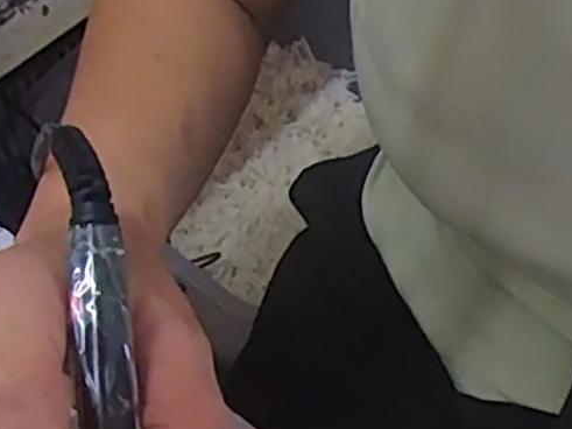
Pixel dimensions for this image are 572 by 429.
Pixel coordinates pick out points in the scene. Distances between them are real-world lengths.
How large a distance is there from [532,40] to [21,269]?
0.475ft

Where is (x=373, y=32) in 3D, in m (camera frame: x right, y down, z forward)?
(0.028, -0.061, 0.281)

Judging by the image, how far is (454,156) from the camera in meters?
0.272

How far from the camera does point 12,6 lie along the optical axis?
18.15 inches

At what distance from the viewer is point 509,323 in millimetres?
360

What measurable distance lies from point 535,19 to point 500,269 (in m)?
0.121

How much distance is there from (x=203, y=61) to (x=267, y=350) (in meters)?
0.223

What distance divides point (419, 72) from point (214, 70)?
11.0cm

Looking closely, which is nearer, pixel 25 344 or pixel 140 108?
pixel 25 344

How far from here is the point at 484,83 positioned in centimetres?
24.1

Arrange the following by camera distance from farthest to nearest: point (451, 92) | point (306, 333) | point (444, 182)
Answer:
point (306, 333)
point (444, 182)
point (451, 92)

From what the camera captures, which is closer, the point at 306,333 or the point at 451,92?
the point at 451,92

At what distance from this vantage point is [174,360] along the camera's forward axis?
0.632 ft

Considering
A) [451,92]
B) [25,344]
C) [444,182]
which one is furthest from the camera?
[444,182]

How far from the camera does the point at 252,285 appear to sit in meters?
0.962

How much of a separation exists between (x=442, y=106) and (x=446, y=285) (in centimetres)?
14.4

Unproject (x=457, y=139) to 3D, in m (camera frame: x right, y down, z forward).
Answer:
(0.053, -0.023, 0.265)

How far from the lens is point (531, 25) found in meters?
0.221

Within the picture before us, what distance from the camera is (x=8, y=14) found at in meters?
0.462

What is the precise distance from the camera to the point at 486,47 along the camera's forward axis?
23.6cm

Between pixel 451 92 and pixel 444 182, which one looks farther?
pixel 444 182

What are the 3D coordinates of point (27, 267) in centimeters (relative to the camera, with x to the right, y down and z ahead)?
(-6.1, 1.2, 17.8)
